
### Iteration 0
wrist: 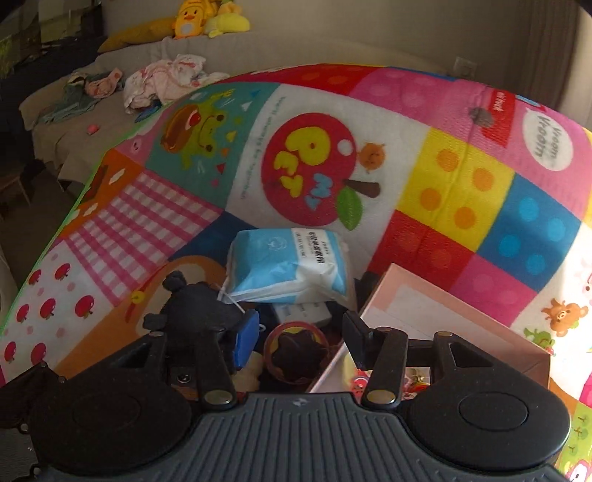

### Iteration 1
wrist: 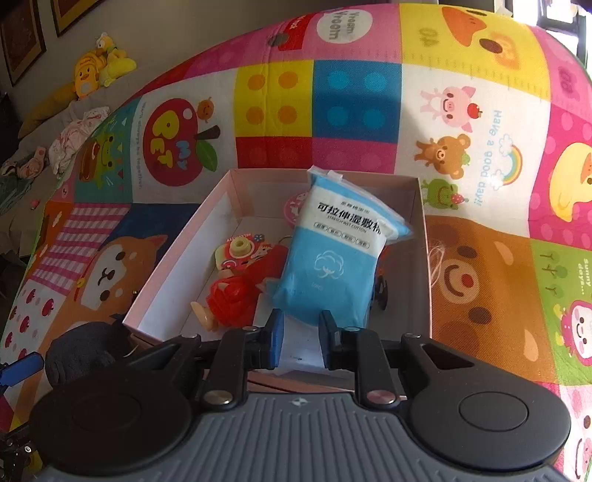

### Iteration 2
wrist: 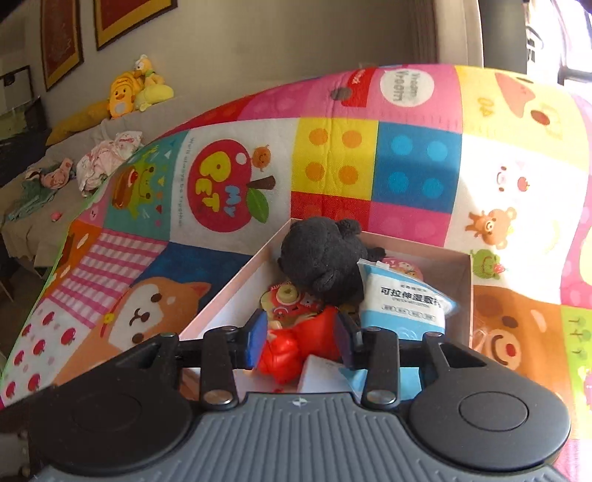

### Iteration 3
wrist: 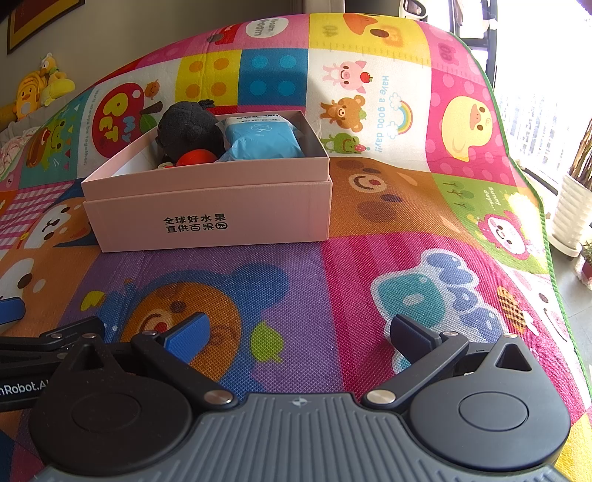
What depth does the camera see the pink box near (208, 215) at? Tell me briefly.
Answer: Estimated at 19.1 centimetres.
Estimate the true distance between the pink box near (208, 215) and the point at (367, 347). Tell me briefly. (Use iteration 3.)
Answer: Just about 13.9 centimetres.
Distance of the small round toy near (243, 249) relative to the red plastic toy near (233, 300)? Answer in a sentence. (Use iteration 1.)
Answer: They're about 7.1 centimetres apart.
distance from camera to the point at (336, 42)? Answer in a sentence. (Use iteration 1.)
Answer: It's about 25.4 centimetres away.
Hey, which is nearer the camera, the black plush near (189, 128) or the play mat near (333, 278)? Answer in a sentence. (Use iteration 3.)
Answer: The nearer one is the play mat.
